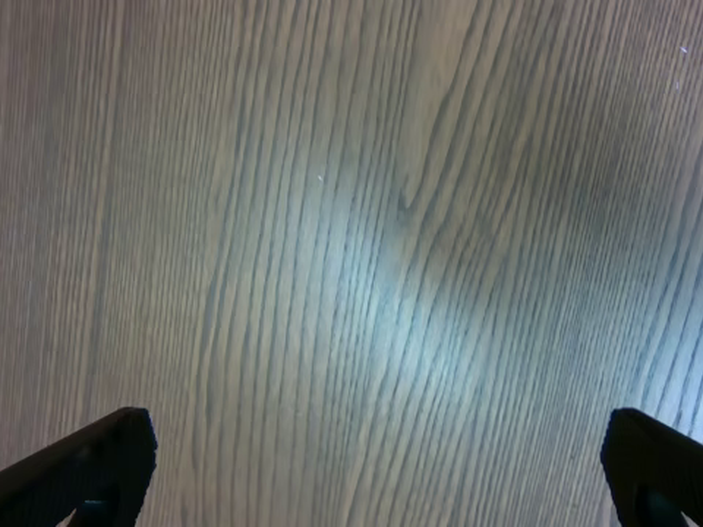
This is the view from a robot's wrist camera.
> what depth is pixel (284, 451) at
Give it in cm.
33.4 cm, roughly.
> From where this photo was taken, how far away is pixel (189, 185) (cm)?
Roughly 32.4 cm.
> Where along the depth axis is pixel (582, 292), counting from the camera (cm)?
Depth: 28.6 cm.
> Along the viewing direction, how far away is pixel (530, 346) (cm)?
Around 29.6 cm.
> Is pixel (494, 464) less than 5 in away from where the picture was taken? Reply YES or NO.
NO
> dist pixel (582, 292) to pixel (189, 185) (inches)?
About 10.4 in apart.
